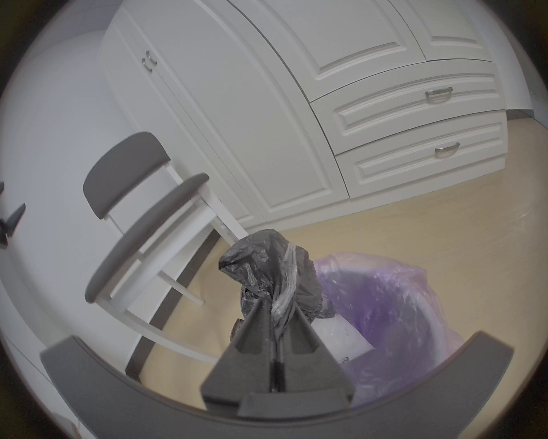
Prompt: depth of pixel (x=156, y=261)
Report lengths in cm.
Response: About 23.5 cm.

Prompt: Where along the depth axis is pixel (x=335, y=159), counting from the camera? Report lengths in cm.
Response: It's 45.8 cm away.

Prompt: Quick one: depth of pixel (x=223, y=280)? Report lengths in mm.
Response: 713 mm from the camera.

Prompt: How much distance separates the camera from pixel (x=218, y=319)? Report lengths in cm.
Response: It's about 51.9 cm away.

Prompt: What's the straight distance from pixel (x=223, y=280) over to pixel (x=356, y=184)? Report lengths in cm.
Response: About 74.7 cm.

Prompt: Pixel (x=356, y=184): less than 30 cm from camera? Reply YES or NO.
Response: NO.

